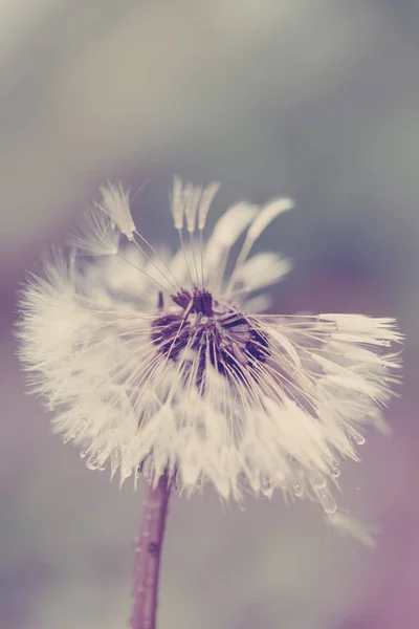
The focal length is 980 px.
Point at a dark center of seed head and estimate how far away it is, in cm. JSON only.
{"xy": [210, 334], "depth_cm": 10.8}
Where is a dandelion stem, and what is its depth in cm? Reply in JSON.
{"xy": [150, 555], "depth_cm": 10.4}
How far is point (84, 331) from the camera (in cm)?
11.6
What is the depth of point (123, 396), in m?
0.110
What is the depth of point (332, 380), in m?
0.111
